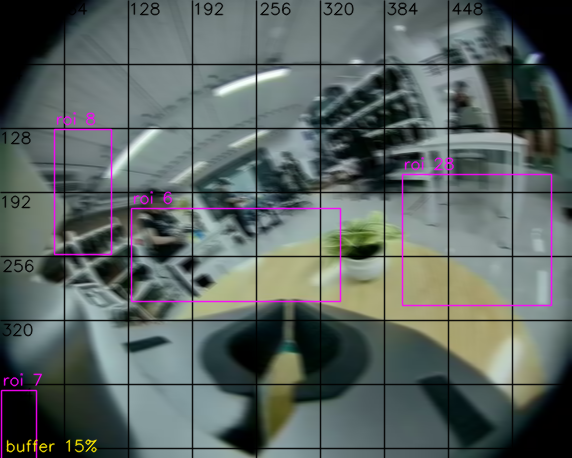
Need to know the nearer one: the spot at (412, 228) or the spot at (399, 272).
the spot at (399, 272)
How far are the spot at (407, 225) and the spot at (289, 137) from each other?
15.9 feet
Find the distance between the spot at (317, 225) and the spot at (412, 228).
4.3 feet
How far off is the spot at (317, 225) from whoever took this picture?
7.0 feet
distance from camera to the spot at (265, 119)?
11.2 feet
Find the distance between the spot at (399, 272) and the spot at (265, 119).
16.2 feet
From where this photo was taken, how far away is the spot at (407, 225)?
3.7 feet
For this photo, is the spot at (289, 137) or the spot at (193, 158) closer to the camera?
the spot at (193, 158)
